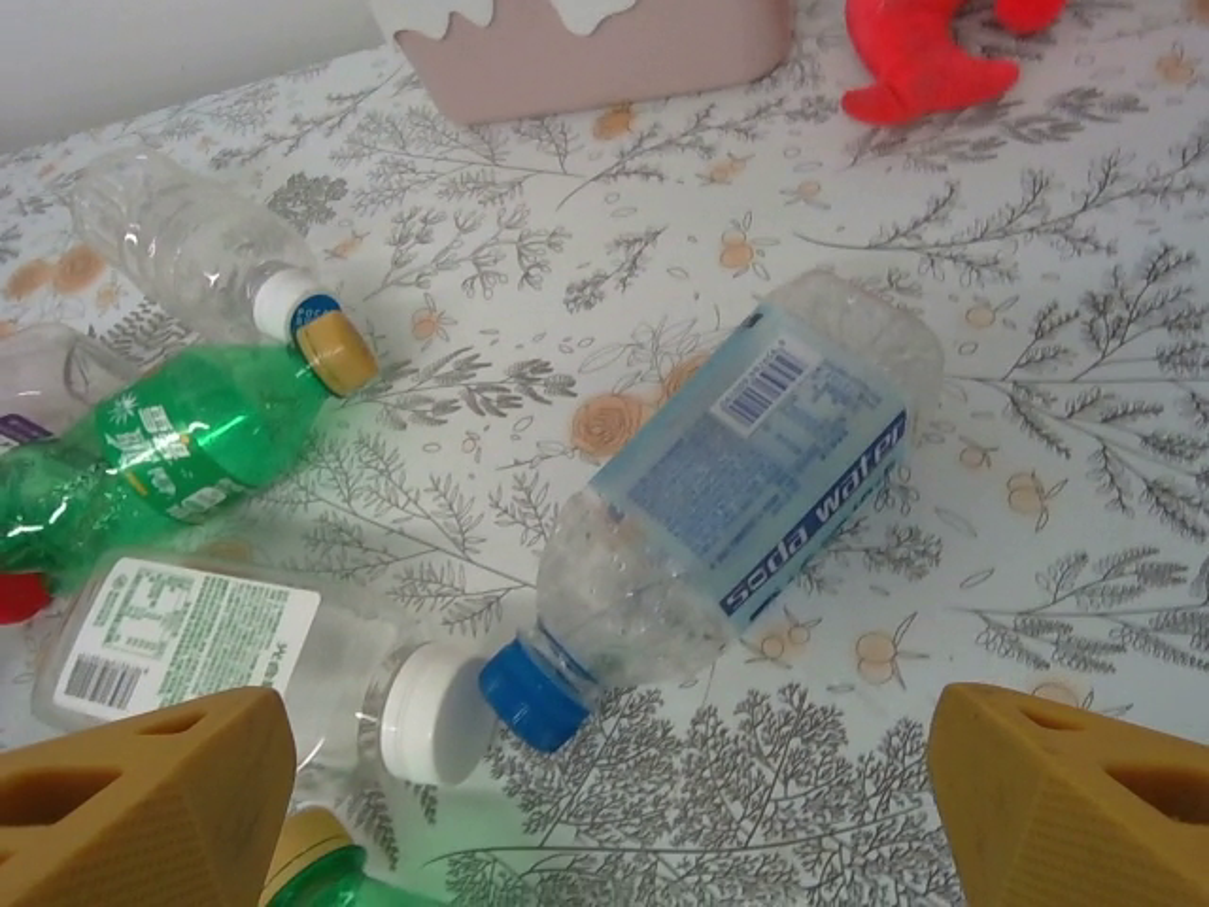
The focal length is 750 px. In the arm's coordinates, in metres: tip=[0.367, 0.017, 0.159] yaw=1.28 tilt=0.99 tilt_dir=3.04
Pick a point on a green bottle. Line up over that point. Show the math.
Green bottle: pixel (152, 463)
Spot straight below the gripper: (752, 799)
Gap right in the image ≈ -0.197 m
Gap up in the image ≈ 0.111 m
Image right, in the arm's axes = (cos(yaw), sin(yaw)) = (cos(1.28), sin(1.28)) = (0.287, 0.958)
Image up, in the arm's axes = (-sin(yaw), cos(yaw)) = (-0.958, 0.287)
Move = gap right * image right + gap up * image up = -0.197 * (0.287, 0.958) + 0.111 * (-0.958, 0.287) = (-0.163, -0.157) m
Goal = tip + move = (0.367, 0.017) + (-0.163, -0.157) = (0.204, -0.140) m
Length of the move = sqrt((-0.163)^2 + (-0.157)^2) = 0.226 m
Lined up before the move (within 0.02 m)? 0.226 >= 0.02, so no
